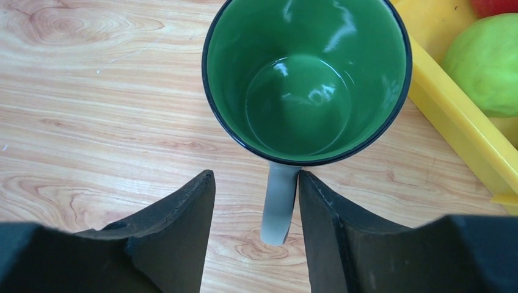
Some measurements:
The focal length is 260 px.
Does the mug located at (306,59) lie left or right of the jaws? The answer is right.
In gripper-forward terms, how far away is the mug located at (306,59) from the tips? Roughly 7.6 cm ahead of the tips.
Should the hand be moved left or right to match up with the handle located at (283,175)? Hmm, right.
